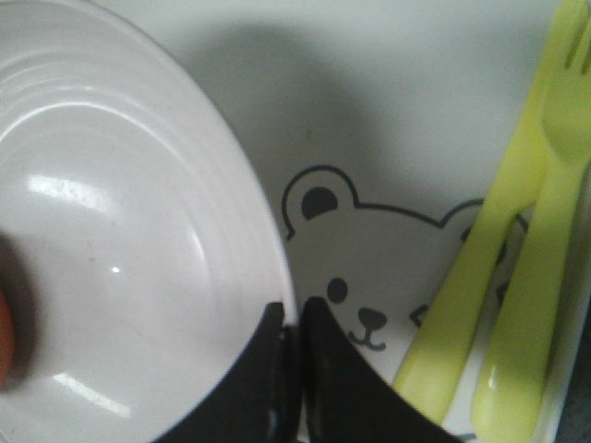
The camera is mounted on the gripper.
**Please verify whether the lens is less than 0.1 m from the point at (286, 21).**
no

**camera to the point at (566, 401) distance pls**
0.169 m

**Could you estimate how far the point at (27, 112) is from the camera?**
0.162 m

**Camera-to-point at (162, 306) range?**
0.156 m

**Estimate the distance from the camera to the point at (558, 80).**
0.167 m

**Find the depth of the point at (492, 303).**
0.173 m

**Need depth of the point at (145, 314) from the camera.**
0.158 m

